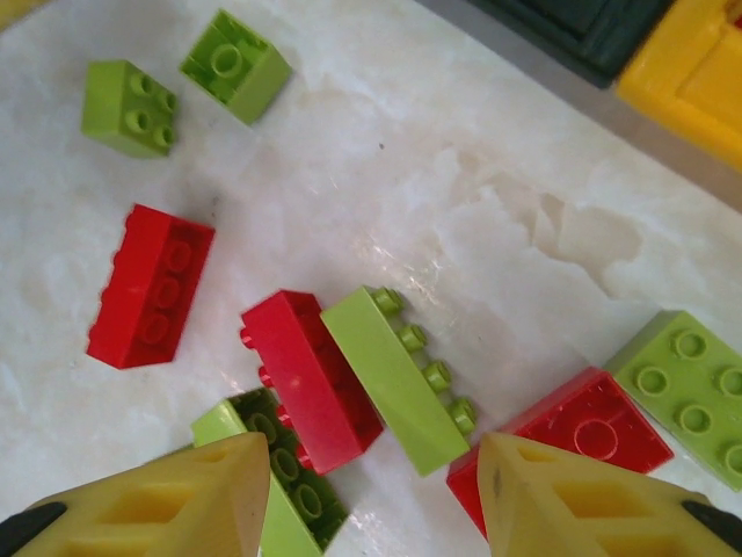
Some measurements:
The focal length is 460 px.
**Does the left half of the photo contain less or more of the red studded plastic brick at pixel column 588, row 418 than the right half? Return JSON.**
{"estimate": "less"}

**To find the red lego at pixel column 147, row 295 in the image after spotting the red studded plastic brick at pixel column 588, row 418, should I look left or right? Return JSON.**
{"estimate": "left"}

**Cropping in from just one edge, from which edge, bottom or top, would the red studded plastic brick at pixel column 588, row 418 survive longer than the red lego at pixel column 147, row 295? Return JSON.**
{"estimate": "top"}

